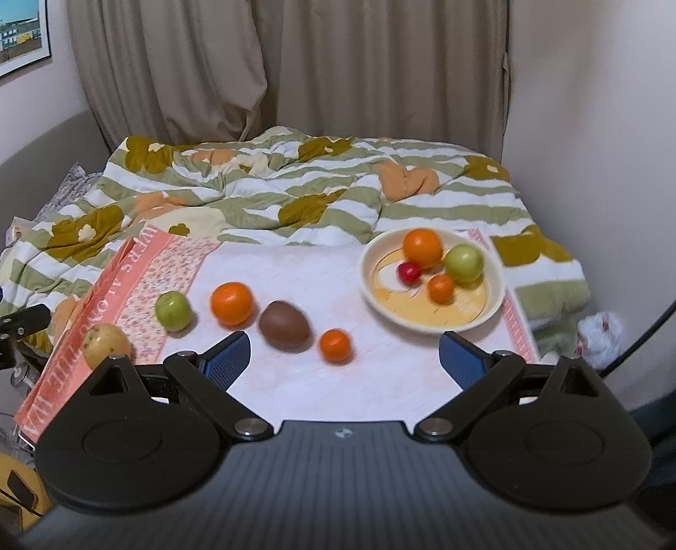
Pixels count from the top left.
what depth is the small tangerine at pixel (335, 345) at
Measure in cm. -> It's 33.1 cm away.
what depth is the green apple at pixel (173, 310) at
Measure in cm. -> It's 35.4 cm away.
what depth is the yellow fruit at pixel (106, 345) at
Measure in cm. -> It's 29.5 cm away.
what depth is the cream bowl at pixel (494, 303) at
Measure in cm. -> It's 36.0 cm away.
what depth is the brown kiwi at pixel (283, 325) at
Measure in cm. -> It's 34.5 cm away.
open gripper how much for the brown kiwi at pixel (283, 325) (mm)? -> Just about 68 mm.
